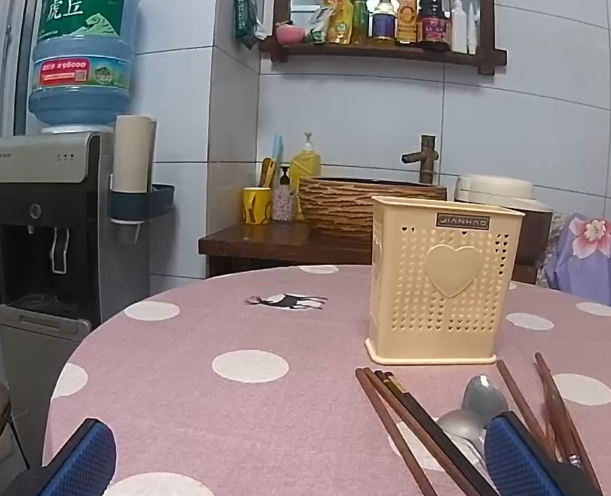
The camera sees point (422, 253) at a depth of 16 inches.
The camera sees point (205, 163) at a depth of 44 inches.
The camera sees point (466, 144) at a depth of 54 inches.
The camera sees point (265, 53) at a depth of 57 inches.
